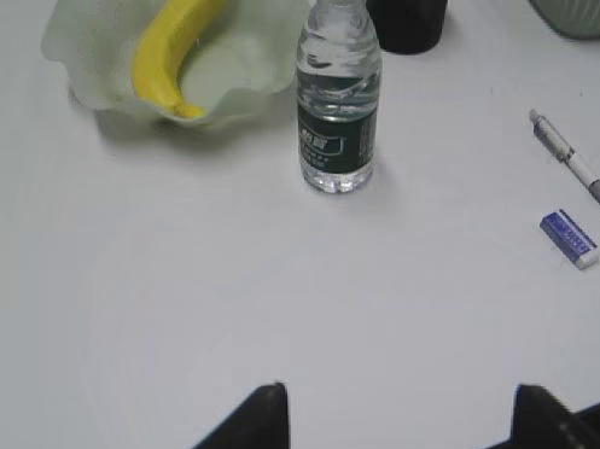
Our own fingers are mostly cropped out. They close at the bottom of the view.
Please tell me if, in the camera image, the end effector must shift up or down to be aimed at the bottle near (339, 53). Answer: Up, in its own frame.
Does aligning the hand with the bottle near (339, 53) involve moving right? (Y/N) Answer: N.
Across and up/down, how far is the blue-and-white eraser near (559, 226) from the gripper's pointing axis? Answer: Go 130 mm to the right and 60 mm down.
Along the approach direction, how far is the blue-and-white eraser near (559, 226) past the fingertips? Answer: I'd say 346 mm.
